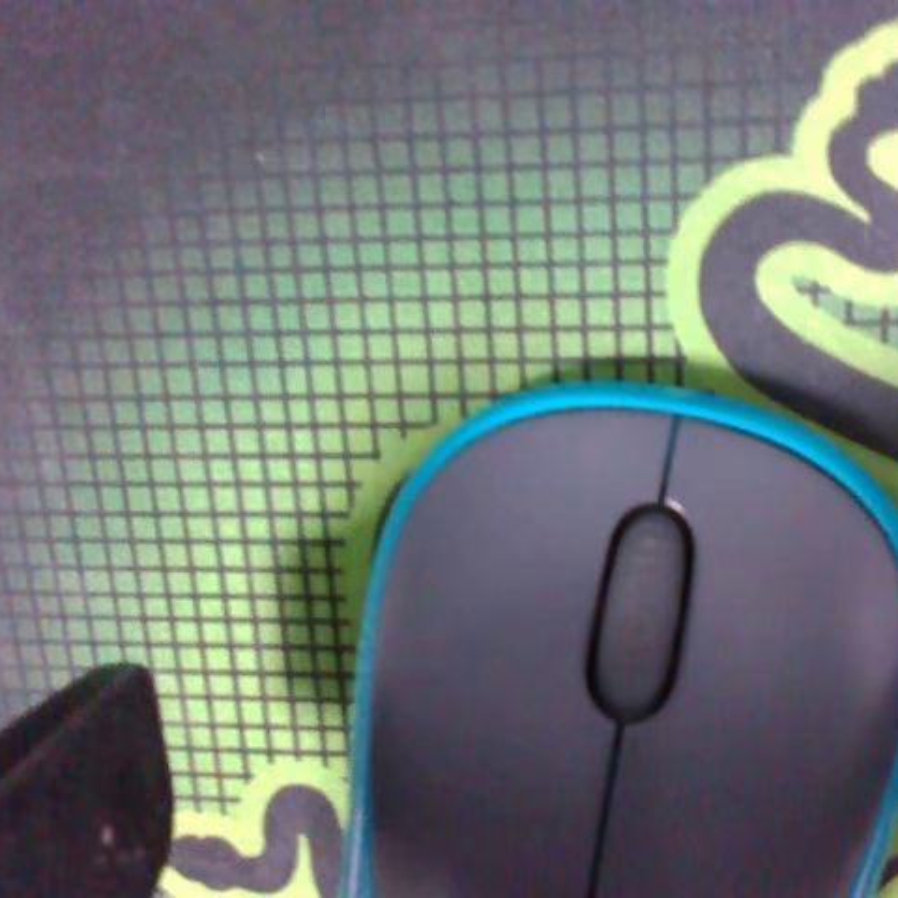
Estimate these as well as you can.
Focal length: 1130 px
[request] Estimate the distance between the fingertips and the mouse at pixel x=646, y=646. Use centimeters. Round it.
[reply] 2
